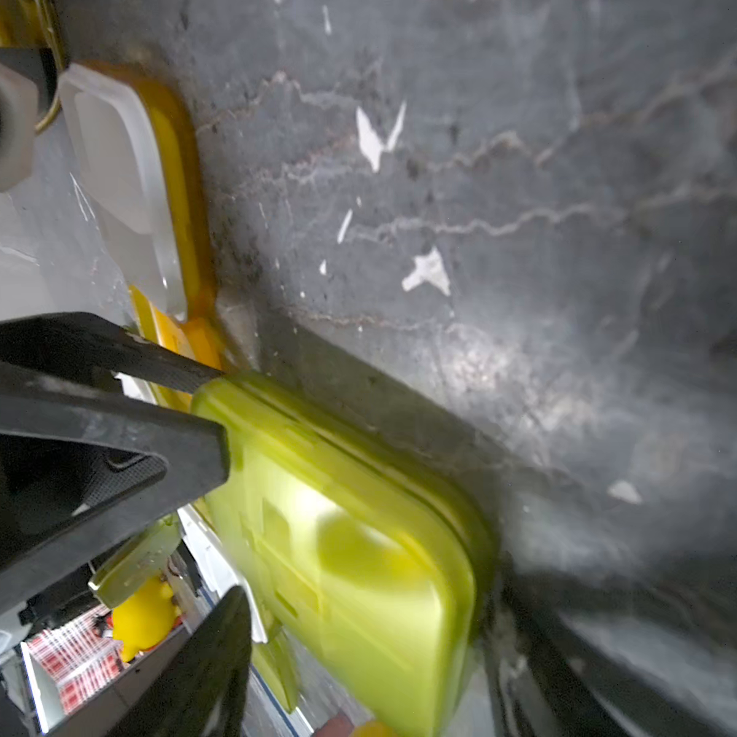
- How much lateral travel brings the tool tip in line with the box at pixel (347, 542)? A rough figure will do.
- Left: 6 millimeters.
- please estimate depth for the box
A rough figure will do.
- 94 millimeters.
